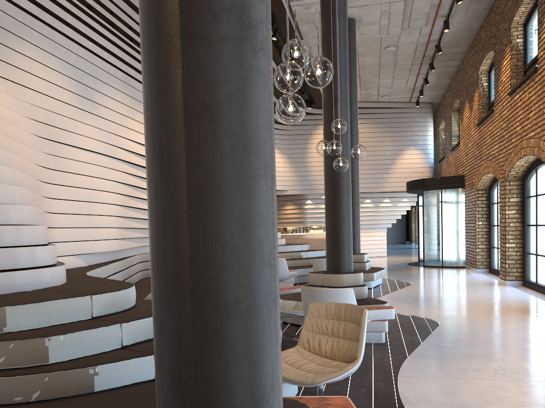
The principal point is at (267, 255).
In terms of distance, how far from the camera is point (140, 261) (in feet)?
32.1

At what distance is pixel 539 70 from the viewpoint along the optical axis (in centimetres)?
762

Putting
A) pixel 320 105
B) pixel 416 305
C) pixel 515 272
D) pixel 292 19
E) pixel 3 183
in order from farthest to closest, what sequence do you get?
pixel 320 105 > pixel 292 19 > pixel 515 272 > pixel 416 305 > pixel 3 183

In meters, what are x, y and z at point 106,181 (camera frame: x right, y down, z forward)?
(-2.40, -1.09, 6.99)

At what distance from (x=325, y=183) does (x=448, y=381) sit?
132 inches

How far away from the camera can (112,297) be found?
3502 millimetres

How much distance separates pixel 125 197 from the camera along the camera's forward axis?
25.5 feet

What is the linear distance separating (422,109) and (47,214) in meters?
16.5

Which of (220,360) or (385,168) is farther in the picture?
(385,168)

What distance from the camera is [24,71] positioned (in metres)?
5.37

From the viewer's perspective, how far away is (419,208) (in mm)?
16895

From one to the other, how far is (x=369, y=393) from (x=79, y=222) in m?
4.47

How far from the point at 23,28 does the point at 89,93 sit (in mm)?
1308

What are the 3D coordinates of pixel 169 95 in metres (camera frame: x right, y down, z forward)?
(-0.25, -0.41, 1.20)

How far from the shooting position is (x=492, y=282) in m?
10.5

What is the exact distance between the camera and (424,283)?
10.6 m

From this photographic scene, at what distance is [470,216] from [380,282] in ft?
14.1

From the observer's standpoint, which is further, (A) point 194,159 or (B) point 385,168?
(B) point 385,168

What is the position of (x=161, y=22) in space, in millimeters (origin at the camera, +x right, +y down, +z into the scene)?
(-270, -596, 1202)

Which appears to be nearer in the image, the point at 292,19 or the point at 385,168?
the point at 292,19

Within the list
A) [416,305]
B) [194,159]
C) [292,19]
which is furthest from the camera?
[292,19]

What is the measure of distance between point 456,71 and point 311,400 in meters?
15.0

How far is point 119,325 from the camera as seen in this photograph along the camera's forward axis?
319 cm
